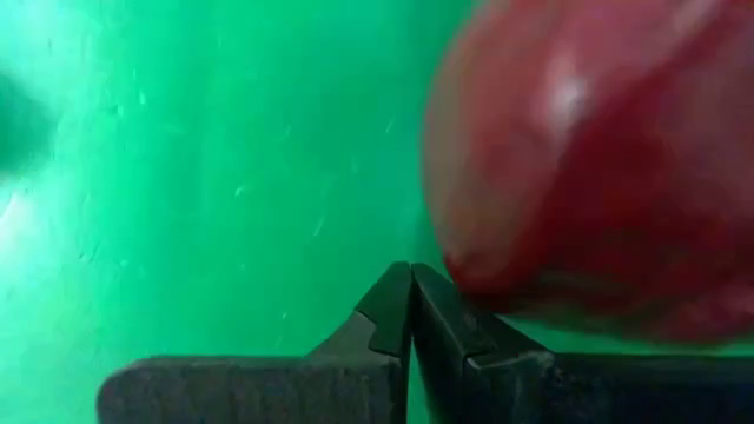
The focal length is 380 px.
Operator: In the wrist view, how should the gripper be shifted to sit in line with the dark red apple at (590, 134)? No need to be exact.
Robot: 28 mm right and 46 mm up
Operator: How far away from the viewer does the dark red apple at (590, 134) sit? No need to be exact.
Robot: 68 mm
